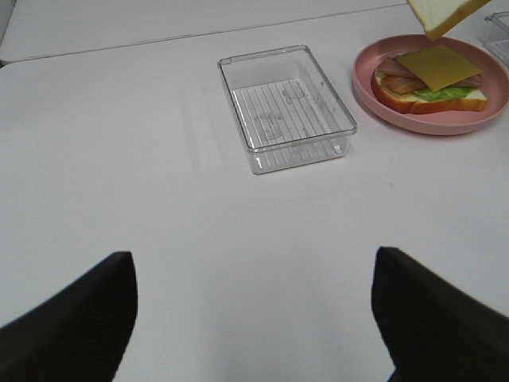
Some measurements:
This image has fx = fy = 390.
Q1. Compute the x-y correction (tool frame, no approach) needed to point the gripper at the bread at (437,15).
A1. right by 0.215 m / up by 0.081 m

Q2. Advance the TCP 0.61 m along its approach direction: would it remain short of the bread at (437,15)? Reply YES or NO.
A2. NO

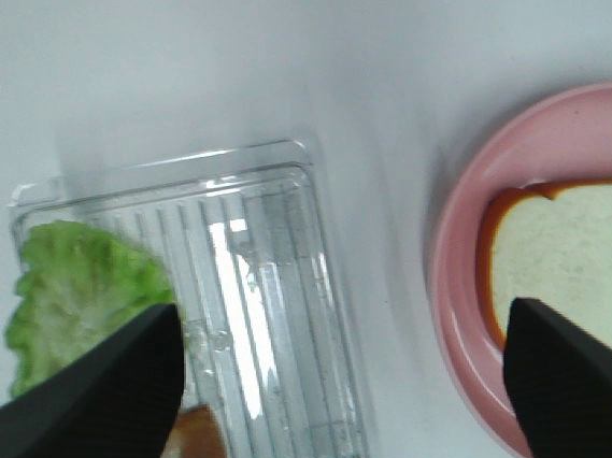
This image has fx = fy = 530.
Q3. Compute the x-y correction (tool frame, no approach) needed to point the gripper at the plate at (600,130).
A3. right by 0.144 m / up by 0.004 m

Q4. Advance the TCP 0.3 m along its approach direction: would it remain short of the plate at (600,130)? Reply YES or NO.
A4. NO

